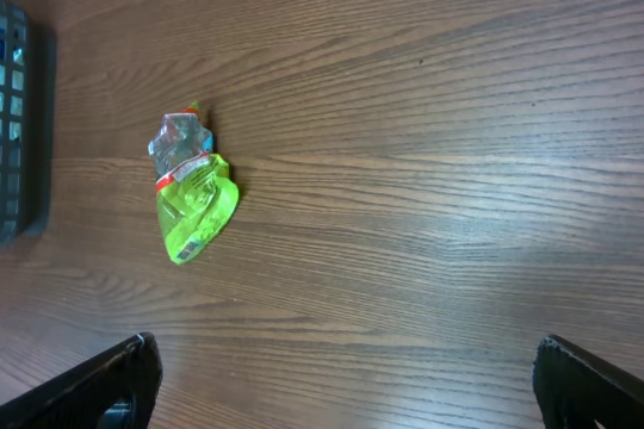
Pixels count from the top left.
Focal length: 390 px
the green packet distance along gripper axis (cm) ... 30.5
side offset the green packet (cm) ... 15.6 to the left
